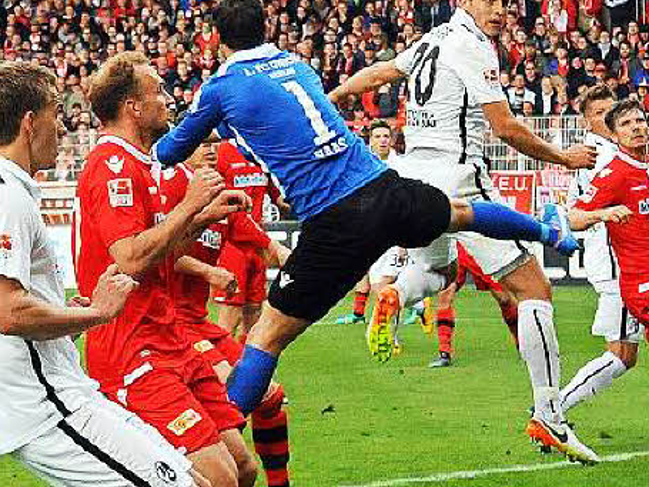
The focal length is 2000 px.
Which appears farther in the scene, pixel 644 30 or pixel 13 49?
pixel 13 49

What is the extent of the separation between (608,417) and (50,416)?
7757mm

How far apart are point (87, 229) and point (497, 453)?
5.06 metres

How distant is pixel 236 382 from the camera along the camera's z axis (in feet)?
27.4

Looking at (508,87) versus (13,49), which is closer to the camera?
(508,87)

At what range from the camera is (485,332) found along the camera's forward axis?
2053 centimetres

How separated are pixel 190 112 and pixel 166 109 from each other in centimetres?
150

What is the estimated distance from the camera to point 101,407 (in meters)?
5.73

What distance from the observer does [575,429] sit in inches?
487

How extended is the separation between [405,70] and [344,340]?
29.7ft

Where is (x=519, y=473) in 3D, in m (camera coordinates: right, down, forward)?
(1.03, 1.21, 10.54)

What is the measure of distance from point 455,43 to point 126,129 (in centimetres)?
421

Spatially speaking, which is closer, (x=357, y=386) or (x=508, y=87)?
(x=357, y=386)

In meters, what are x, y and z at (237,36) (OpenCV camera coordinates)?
(-0.36, -0.84, 8.18)

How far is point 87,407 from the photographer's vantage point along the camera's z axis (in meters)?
5.71

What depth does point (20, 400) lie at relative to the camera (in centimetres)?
567

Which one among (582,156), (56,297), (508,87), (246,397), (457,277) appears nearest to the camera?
(56,297)

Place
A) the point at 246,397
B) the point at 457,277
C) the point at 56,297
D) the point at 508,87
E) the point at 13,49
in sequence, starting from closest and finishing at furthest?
1. the point at 56,297
2. the point at 246,397
3. the point at 457,277
4. the point at 508,87
5. the point at 13,49

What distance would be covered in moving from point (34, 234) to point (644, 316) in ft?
18.9

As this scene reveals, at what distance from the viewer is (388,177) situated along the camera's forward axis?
8519 millimetres

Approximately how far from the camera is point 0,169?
5681 mm

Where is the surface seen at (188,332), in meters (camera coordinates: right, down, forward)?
(-0.52, 0.34, 7.73)

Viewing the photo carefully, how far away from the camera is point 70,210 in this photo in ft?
91.2
